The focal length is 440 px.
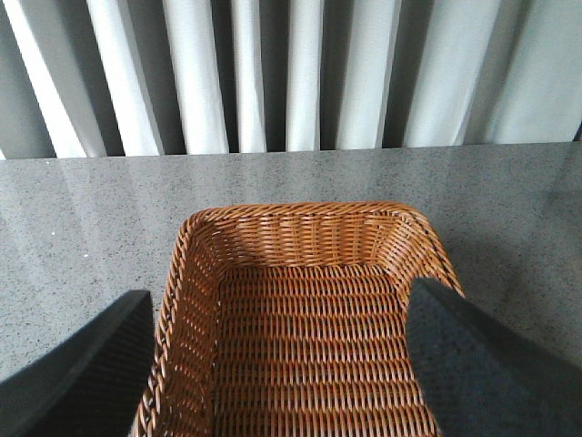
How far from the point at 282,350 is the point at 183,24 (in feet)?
1.323

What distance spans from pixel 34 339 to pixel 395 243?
35.1cm

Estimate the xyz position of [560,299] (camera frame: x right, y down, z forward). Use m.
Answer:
(0.267, 0.100, 0.447)

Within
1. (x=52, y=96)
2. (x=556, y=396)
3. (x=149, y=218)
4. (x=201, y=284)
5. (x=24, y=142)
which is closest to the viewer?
(x=556, y=396)

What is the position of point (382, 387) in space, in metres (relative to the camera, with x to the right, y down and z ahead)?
(0.072, 0.151, 0.358)

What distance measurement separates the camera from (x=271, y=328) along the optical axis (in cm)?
40.2

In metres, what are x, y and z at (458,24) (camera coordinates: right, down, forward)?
(0.208, -0.217, 0.560)

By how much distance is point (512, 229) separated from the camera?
1.734 ft

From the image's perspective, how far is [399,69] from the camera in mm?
629

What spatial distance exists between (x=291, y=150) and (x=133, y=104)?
0.232 metres

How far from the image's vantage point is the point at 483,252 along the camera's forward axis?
0.498 meters

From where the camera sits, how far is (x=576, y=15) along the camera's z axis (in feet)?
1.859

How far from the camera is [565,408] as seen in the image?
61mm

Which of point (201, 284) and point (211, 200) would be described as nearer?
point (201, 284)

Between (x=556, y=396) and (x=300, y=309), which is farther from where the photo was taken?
(x=300, y=309)

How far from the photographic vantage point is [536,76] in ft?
2.043

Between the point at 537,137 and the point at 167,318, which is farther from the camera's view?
the point at 537,137

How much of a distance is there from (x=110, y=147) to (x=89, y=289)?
283mm

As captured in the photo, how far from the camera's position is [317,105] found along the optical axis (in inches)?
24.88

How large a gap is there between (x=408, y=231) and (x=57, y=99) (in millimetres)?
473

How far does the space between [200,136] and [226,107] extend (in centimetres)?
5.6

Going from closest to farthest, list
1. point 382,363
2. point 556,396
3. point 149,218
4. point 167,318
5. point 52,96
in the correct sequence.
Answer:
point 556,396 → point 167,318 → point 382,363 → point 149,218 → point 52,96

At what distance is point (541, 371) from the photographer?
0.232 ft
